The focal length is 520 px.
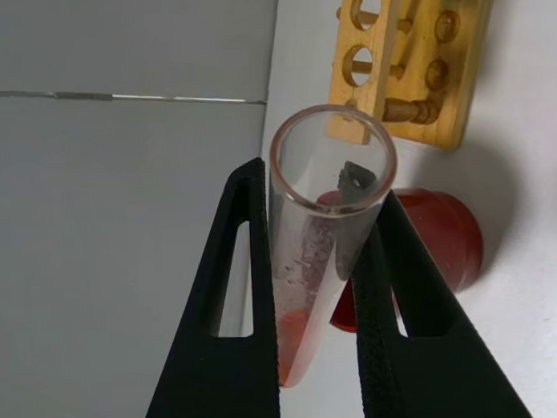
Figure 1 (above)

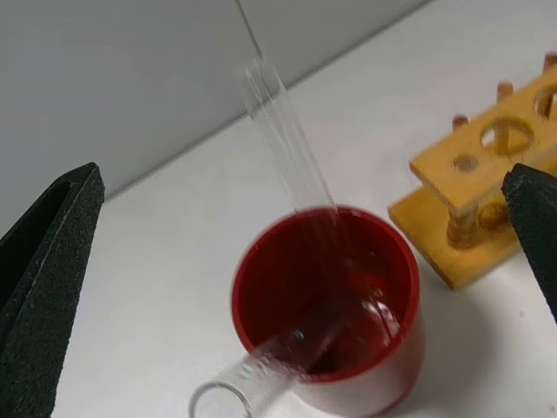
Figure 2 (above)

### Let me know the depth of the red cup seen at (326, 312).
28.5cm.

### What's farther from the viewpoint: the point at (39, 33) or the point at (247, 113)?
The point at (247, 113).

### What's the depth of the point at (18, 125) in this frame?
34.1cm.

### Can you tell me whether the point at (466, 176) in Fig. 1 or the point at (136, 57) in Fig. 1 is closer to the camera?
The point at (466, 176) in Fig. 1.

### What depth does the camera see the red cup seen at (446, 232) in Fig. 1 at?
30.3cm.

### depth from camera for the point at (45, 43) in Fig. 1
36.8cm.

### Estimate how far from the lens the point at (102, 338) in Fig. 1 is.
47.3cm.

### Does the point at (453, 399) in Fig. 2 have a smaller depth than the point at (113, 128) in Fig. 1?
Yes.

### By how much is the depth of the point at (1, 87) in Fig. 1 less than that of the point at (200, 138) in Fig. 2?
5.9cm.

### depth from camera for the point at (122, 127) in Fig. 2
37.9cm.

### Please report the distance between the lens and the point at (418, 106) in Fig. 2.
37.5cm.

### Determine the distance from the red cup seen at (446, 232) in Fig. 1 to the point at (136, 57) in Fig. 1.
27.2cm.

